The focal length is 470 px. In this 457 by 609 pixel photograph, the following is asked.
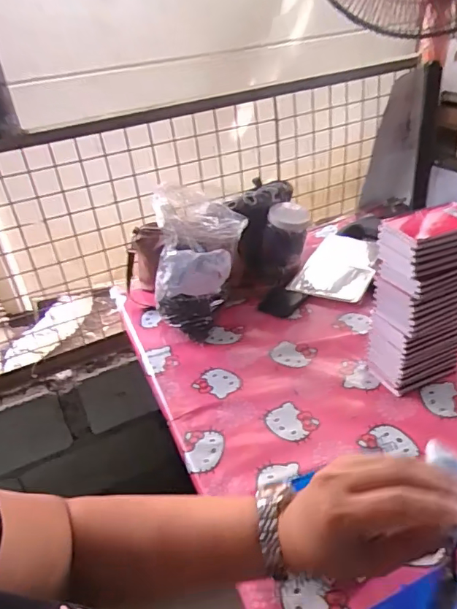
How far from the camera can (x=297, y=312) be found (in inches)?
39.90

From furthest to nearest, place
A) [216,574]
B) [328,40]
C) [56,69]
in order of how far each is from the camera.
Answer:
[328,40]
[56,69]
[216,574]

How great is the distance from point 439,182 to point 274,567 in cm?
140.8

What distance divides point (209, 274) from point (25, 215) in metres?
0.428

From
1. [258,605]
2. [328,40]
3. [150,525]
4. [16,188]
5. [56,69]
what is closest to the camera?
[150,525]

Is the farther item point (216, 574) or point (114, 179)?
point (114, 179)

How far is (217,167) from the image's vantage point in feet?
3.755

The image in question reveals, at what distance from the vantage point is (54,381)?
119.8cm

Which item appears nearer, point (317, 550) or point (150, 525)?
point (317, 550)

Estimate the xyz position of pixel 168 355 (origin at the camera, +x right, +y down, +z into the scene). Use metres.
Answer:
(-0.118, 0.101, 0.920)

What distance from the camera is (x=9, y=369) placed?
115.0 cm

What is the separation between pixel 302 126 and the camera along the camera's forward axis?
1.213 metres

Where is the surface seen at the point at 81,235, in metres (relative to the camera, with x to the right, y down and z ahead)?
(-0.336, -0.158, 1.076)

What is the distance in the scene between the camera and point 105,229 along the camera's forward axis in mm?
1095

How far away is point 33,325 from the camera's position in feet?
3.699

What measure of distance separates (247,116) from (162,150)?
0.224 metres

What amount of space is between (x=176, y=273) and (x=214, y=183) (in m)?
0.355

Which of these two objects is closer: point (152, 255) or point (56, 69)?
point (152, 255)

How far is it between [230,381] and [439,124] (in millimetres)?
933

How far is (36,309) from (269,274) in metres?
0.556

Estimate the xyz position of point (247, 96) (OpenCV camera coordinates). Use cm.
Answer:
(4.5, -48.1, 108.8)

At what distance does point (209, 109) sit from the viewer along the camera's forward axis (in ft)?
3.471

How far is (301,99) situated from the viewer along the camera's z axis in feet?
3.842
